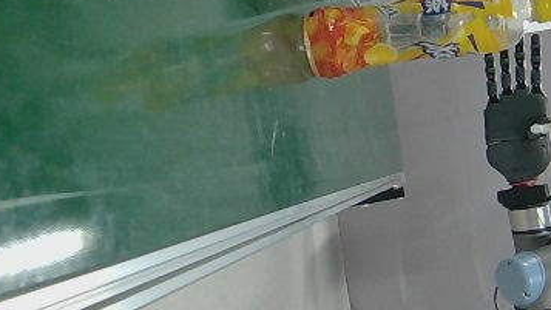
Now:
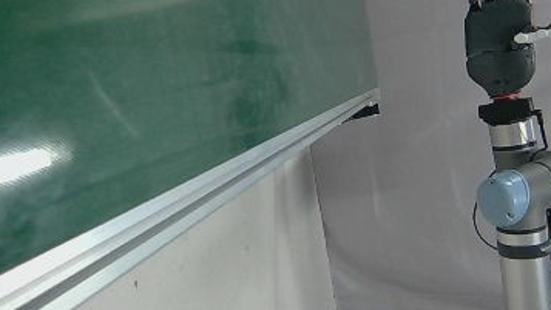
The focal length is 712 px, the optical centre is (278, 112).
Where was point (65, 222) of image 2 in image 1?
[173, 231]
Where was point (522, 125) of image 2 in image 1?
[539, 210]
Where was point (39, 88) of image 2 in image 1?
[161, 142]
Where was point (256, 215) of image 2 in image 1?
[287, 287]
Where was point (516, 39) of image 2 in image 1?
[531, 129]
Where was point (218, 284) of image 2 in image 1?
out of view
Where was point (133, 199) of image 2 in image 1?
[211, 226]
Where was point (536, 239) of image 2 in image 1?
out of view
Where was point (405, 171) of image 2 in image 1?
[430, 255]
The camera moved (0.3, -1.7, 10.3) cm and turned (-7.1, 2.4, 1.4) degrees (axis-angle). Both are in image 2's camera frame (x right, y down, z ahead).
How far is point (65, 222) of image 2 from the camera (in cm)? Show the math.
Same point in image 1: (173, 231)
Lens distortion: small
Without the rotation = (173, 231) rotated by (7.1, -2.4, -1.4) degrees = (146, 145)
Parallax in x = 146 − 65 = 81 px
Pixels from centre = 146 − 278 = -132 px
Depth = (focal length × move right − pixels from centre × move ahead) ÷ parallax = (712 × 0.3 − (-132) × 10.3) ÷ 81 = (213.6 − (-1359.6)) ÷ 81 = 1573.2 ÷ 81 = 19.4 cm
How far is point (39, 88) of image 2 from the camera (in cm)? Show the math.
Same point in image 1: (161, 142)
Lens distortion: small
Without the rotation = (161, 142) rotated by (7.1, -2.4, -1.4) degrees = (130, 57)
Parallax in x = 130 − 39 = 91 px
Pixels from centre = 130 − 278 = -148 px
Depth = (focal length × move right − pixels from centre × move ahead) ÷ parallax = (712 × 0.3 − (-148) × 10.3) ÷ 91 = (213.6 − (-1524.4)) ÷ 91 = 1738 ÷ 91 = 19.1 cm
